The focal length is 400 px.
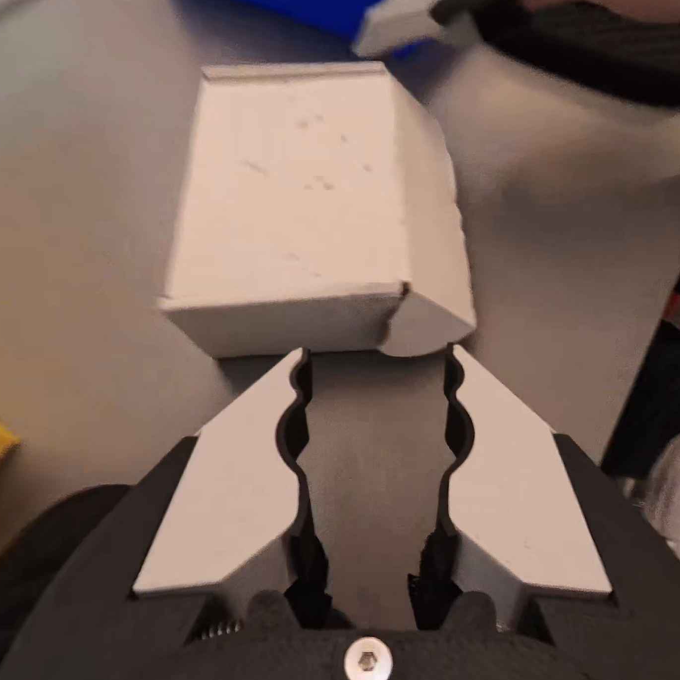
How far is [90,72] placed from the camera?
371mm

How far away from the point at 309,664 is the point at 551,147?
32.8 centimetres

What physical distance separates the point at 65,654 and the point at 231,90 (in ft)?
0.856

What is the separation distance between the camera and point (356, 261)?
0.179 m

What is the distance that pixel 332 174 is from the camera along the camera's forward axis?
20.7 cm

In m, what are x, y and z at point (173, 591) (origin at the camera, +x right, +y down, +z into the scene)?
(-0.026, 0.040, 0.061)

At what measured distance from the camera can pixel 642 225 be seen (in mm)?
240

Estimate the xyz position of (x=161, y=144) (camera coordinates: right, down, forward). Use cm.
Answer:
(-12.3, -13.6, 32.1)

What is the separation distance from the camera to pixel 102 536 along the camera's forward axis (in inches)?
2.83

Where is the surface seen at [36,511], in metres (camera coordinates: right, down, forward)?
(-0.143, 0.084, 0.200)

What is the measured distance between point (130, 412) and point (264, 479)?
168 mm

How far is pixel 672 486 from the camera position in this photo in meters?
0.224

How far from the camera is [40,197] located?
30.6 cm

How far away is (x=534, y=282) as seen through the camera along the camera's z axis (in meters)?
0.229

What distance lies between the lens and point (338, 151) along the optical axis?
0.700 ft

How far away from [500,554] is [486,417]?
0.038 m

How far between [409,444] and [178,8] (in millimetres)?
436
